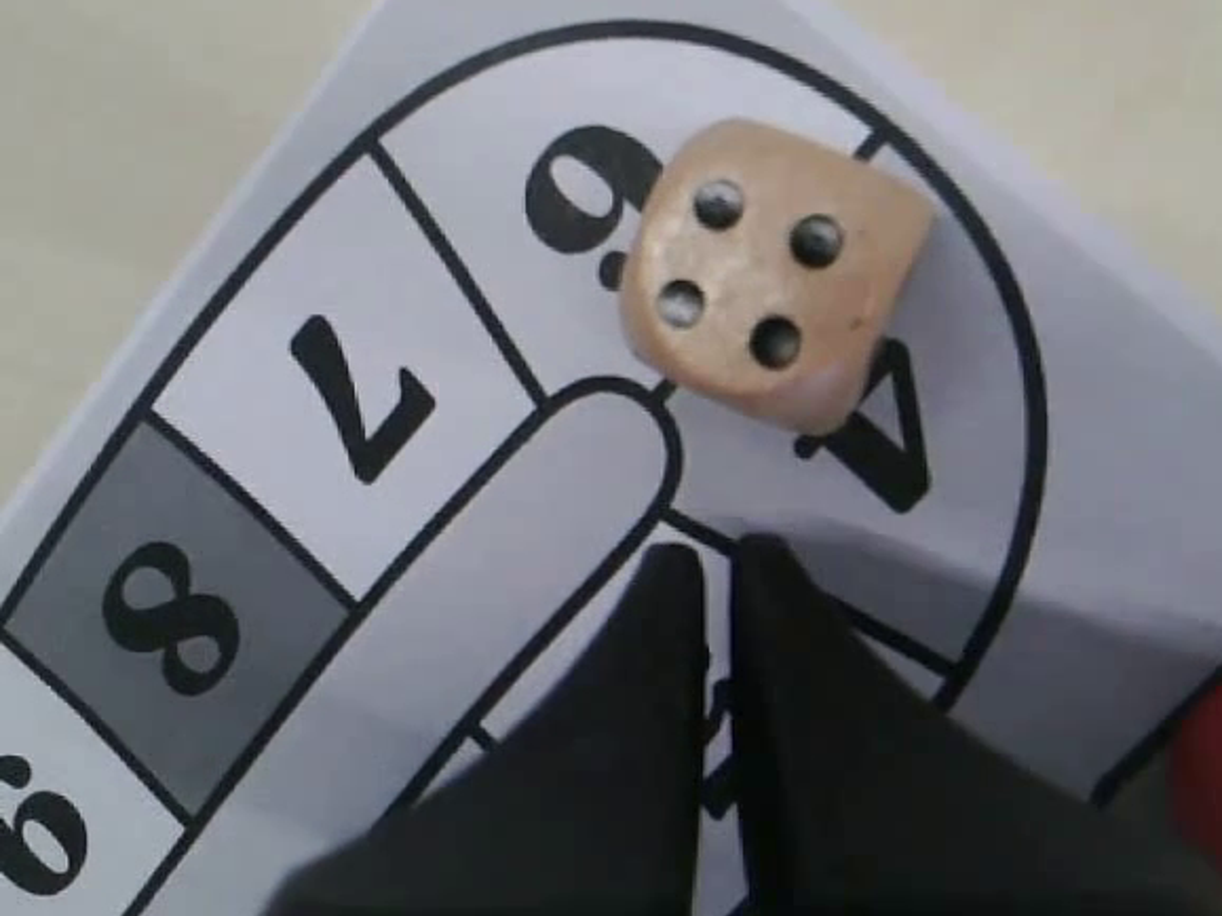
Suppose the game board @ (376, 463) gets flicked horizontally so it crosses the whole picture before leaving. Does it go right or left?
right

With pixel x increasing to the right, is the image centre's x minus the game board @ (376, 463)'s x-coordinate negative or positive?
positive

